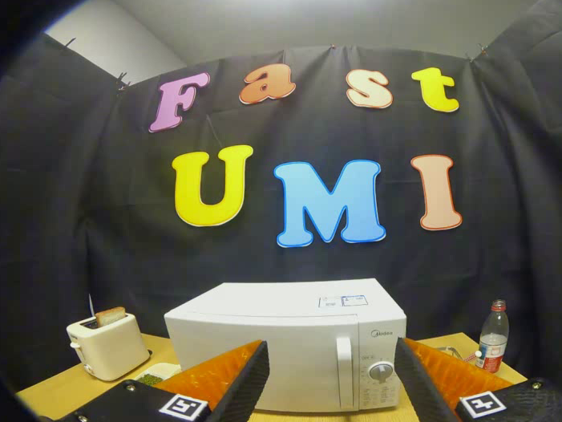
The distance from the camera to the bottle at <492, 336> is 31 centimetres.
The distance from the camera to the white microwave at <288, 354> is 33 centimetres.
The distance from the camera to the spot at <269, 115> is 94 centimetres.
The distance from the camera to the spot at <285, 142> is 90 centimetres.
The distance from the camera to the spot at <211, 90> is 101 centimetres.
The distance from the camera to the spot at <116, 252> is 89 centimetres.
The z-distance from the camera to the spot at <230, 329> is 35 centimetres.
